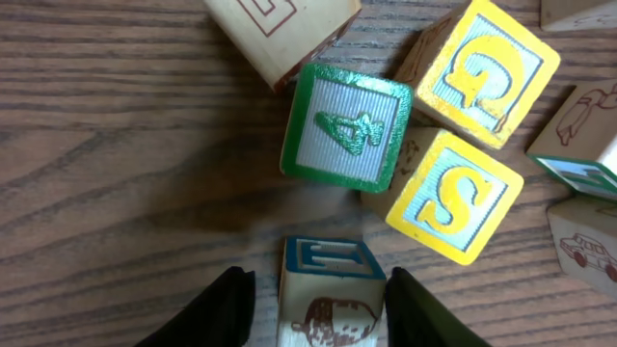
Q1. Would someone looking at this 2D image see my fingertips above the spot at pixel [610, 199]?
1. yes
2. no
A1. 2. no

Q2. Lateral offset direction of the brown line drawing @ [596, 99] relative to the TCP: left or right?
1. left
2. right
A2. 2. right

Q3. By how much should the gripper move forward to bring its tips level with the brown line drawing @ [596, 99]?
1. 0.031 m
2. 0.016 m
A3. 1. 0.031 m

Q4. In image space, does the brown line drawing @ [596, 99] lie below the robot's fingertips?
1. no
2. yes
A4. 1. no

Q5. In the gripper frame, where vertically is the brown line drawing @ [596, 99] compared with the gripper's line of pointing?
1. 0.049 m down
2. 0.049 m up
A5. 2. 0.049 m up

